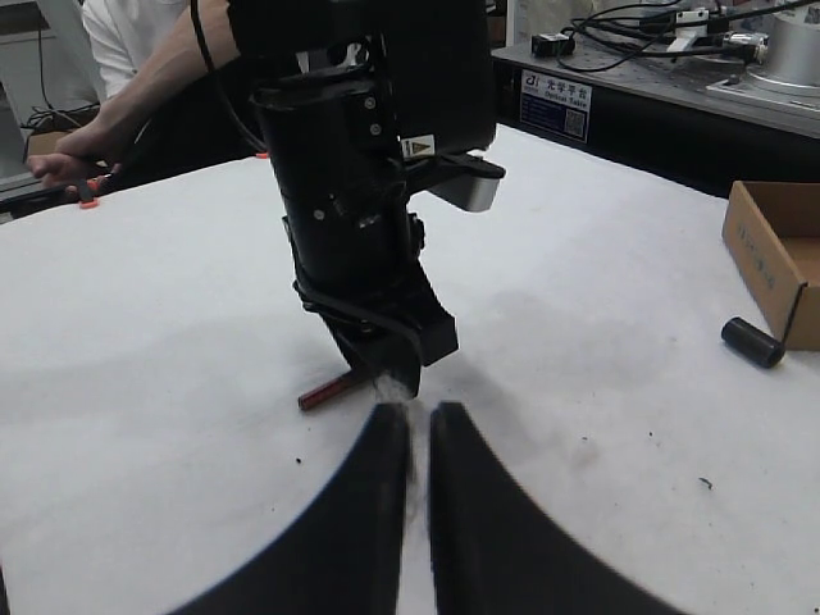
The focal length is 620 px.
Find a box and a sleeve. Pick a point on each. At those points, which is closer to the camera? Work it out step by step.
Box: at (752, 224), depth: about 45.3 cm
Sleeve: at (118, 69), depth: about 107.8 cm
Compare the depths: 45.3 < 107.8
Closer to the camera: box
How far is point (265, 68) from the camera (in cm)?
27.0
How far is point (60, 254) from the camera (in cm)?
55.7
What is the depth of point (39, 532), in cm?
31.6
